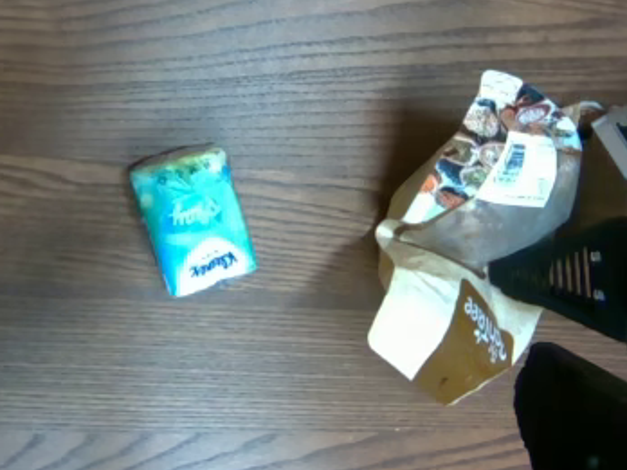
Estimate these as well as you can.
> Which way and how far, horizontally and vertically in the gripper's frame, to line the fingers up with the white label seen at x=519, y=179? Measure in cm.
15.9 cm right and 8.1 cm down.
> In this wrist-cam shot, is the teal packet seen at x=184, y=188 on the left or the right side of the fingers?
Left.
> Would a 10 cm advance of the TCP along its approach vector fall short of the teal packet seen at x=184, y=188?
Yes.
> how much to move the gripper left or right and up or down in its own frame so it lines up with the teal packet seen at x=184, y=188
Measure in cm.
2.8 cm left and 7.7 cm down.
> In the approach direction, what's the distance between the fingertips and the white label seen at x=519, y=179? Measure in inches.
8.6 in.
